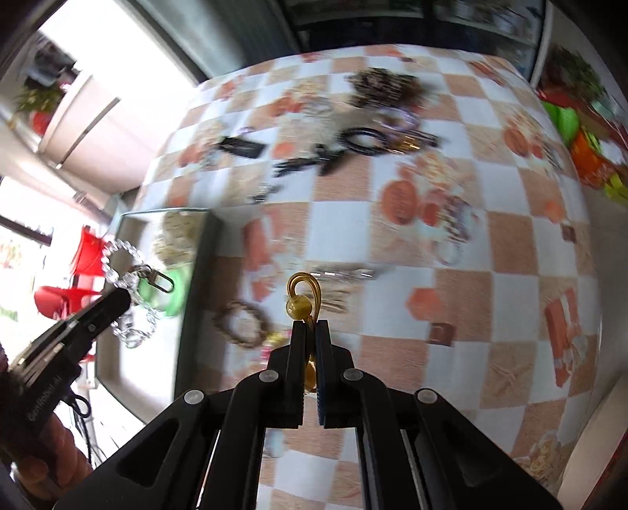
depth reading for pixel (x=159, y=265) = 24.0 centimetres
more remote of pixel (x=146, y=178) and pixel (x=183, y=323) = pixel (x=146, y=178)
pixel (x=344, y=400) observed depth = 6.7 centimetres
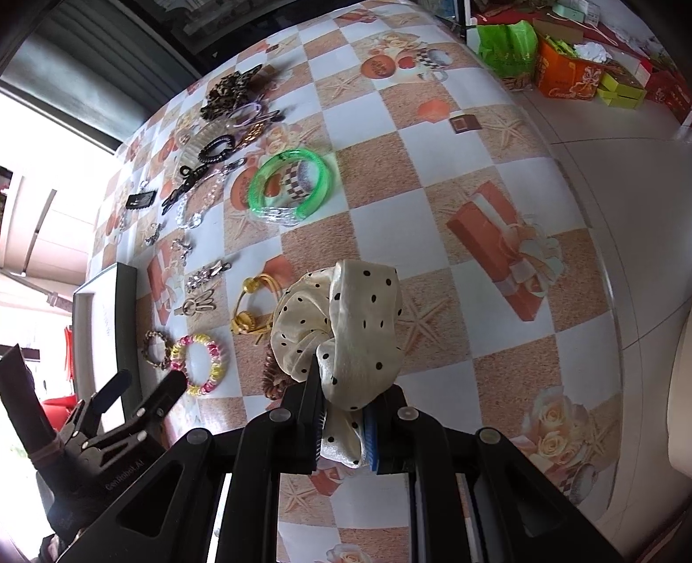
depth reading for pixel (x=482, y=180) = 18.3 centimetres
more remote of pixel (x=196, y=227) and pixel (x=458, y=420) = pixel (x=196, y=227)
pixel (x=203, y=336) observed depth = 23.3 centimetres
